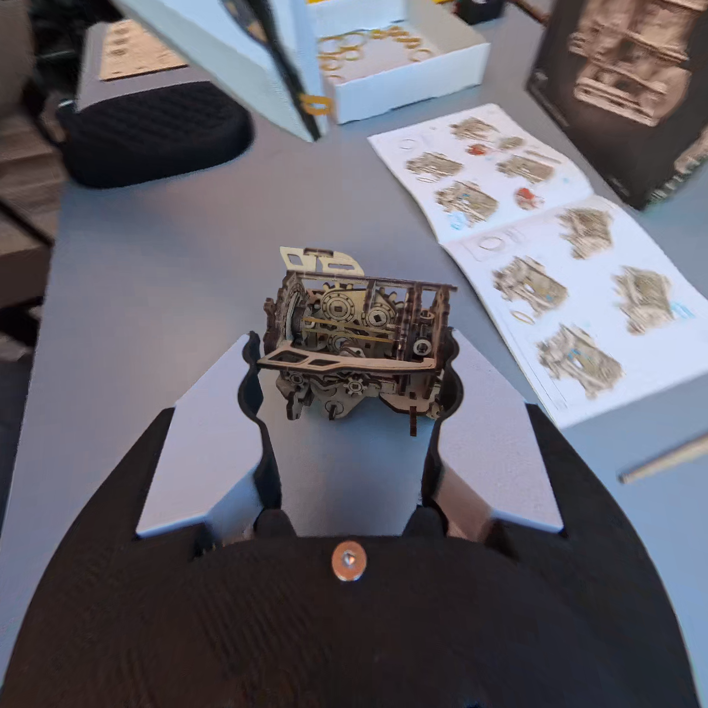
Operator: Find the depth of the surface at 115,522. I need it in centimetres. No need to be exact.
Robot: Around 6 cm.
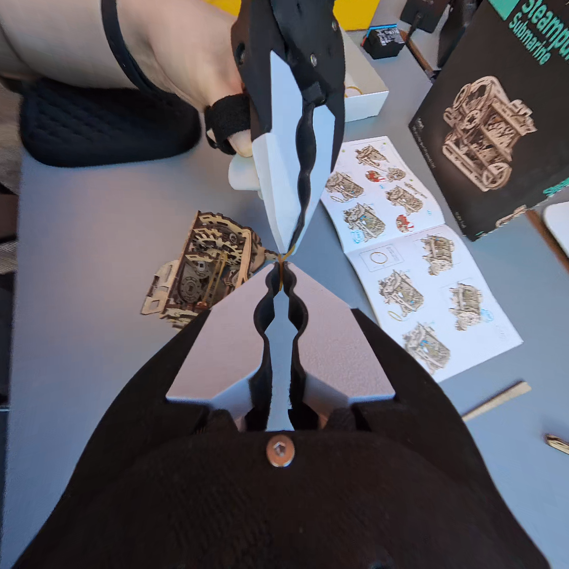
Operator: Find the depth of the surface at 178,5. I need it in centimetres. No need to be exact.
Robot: Around 15 cm.
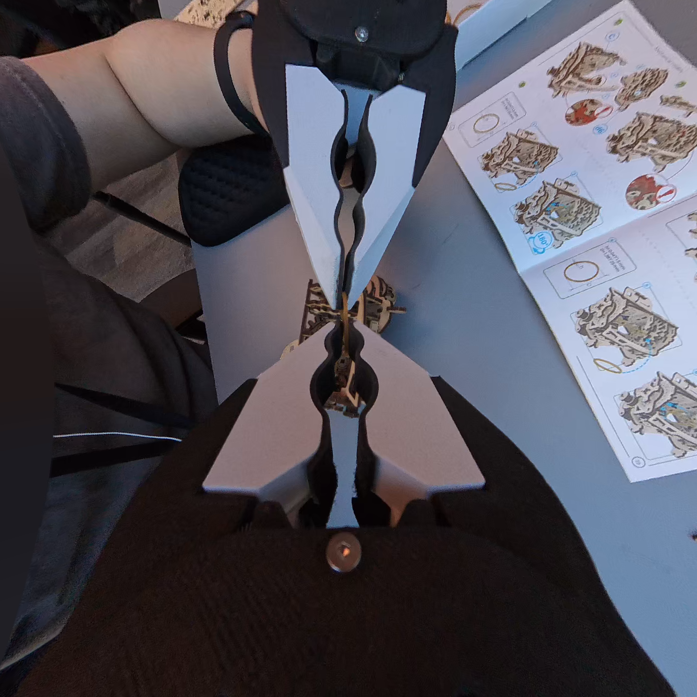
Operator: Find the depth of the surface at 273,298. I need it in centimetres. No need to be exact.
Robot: Around 31 cm.
